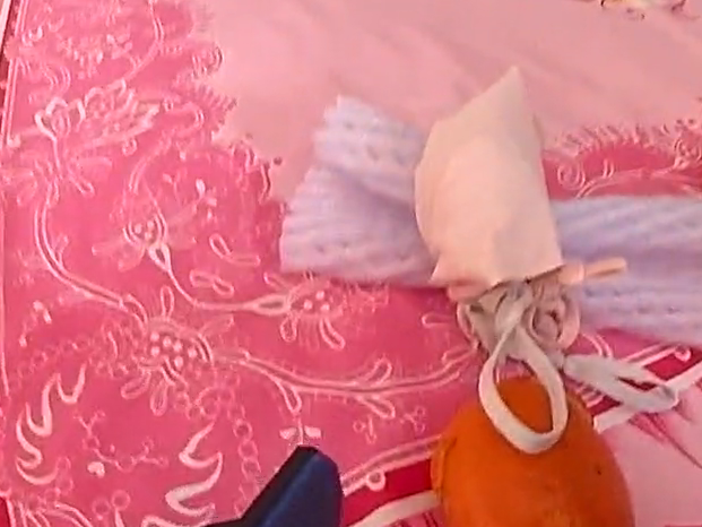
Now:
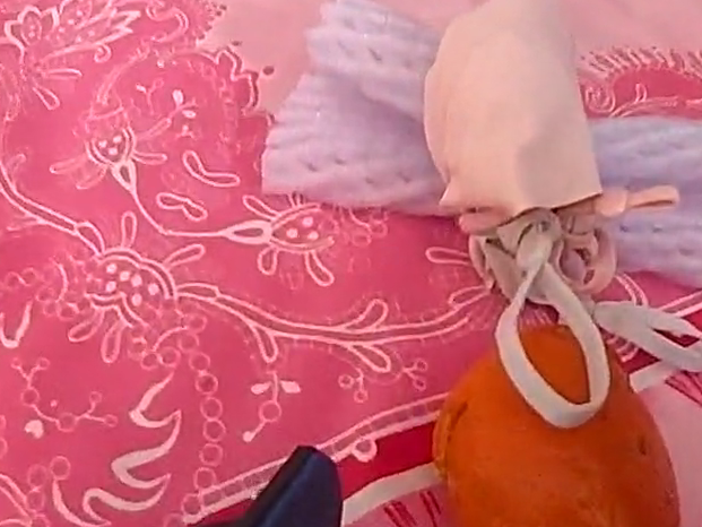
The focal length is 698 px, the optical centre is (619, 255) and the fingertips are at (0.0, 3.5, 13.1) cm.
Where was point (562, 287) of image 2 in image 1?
[531, 345]
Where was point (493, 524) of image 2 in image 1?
out of view
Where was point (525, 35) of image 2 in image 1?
[496, 137]
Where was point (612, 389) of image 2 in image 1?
[570, 421]
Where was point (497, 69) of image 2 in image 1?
[474, 167]
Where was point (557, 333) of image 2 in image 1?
[528, 380]
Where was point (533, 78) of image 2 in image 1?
[503, 174]
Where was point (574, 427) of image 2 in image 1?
[539, 452]
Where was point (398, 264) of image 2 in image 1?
[398, 329]
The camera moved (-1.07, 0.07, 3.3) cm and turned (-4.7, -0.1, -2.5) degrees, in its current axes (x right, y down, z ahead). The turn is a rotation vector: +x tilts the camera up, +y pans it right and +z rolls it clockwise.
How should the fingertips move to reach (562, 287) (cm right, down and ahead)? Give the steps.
Same point in image 1: (531, 345)
Lens distortion: small
With the camera's turn undone = (531, 345) rotated by (4.7, 0.1, 2.5) degrees = (530, 283)
Disparity in x = 530 - 562 = -32 px
Pixels from centre = 530 - 619 = -89 px
Depth = (focal length × move right - pixels from centre × move ahead) / disparity = (698 × (-1.07) - (-89) × 3.3) / (-32) = (-746.86 - (-293.7)) / (-32) = -453.16 / (-32) = 14.2 cm
Right of the camera = (x - centre x) × depth / focal length = (562 - 619) × 14.2 / 698 = -1.2 cm
Down from the camera = (y - centre y) × depth / focal length = (287 - 255) × 14.2 / 698 = 0.7 cm
From the fingertips = (right, down, depth) - fingertips = (-1.2, 0.7, 14.2) - (0.0, 3.5, 13.1) = (-1.2, -2.8, 1.1) cm
Between the fingers? no
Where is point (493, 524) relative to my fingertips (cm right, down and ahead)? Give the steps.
Same point in image 1: out of view, so can't triangulate
Depth by eye ≈ 11.2 cm
Right of the camera ≈ -2.2 cm
Down from the camera ≈ 4.6 cm
From the fingertips = (right, down, depth) - fingertips = (-2.2, 4.6, 11.2) - (0.0, 3.5, 13.1) = (-2.2, 1.1, -1.9) cm
Between the fingers? maybe
